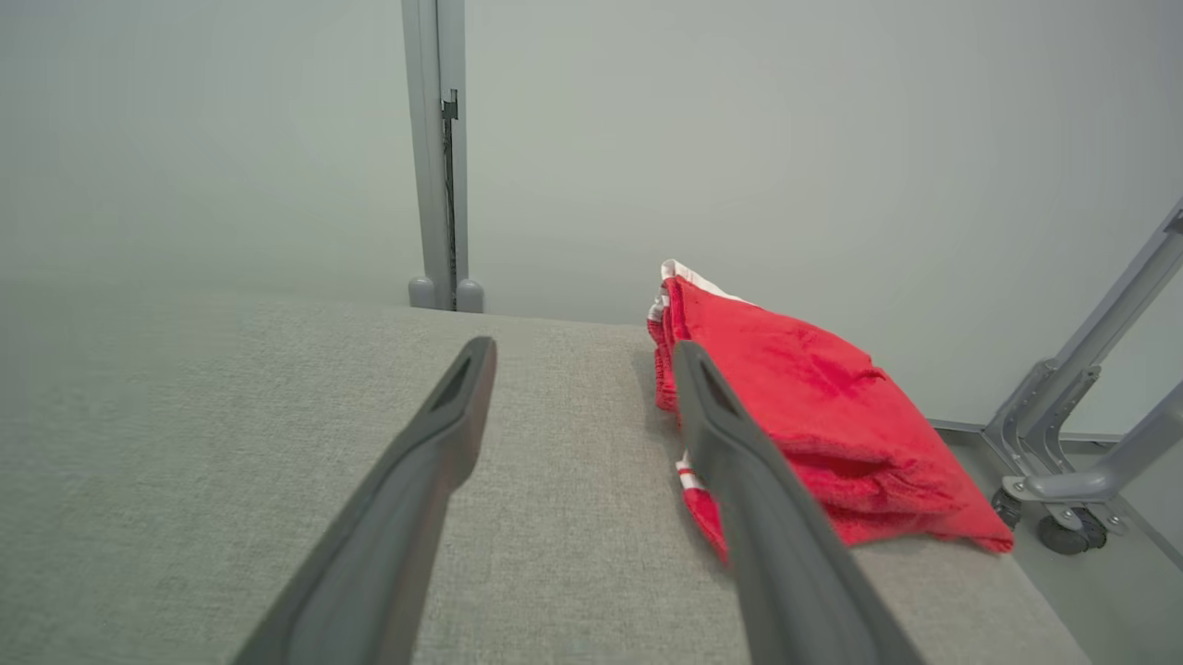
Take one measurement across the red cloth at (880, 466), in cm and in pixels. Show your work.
Actual size ≈ 24.7 cm
Edge pixels: (664, 308), (998, 552)
Size in pixels = √((998 − 664)² + (552 − 308)²) = 414 px
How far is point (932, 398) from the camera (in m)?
0.79
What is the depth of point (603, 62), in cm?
52.3
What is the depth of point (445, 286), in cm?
68.5
